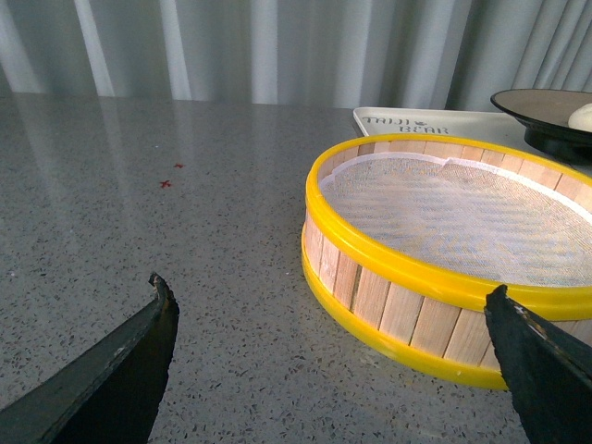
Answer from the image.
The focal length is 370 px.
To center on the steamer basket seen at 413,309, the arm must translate right.
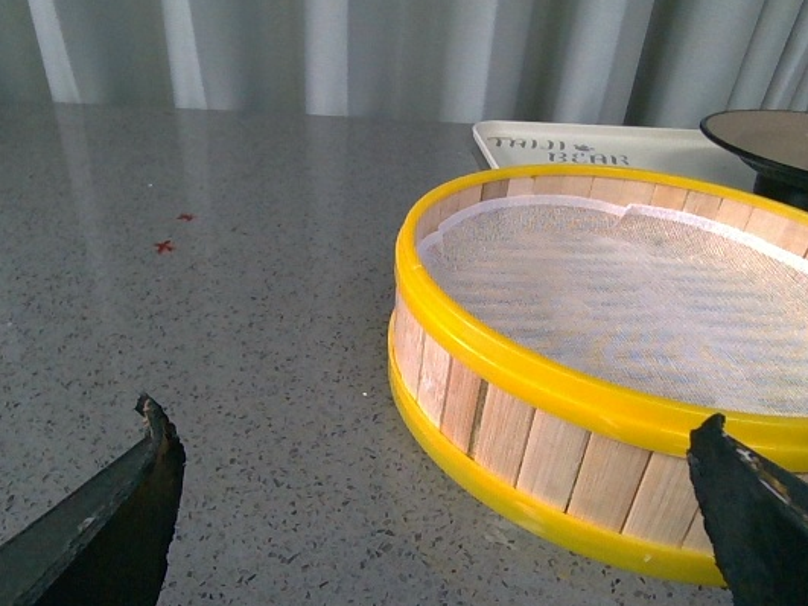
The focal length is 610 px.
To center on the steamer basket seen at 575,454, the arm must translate right.
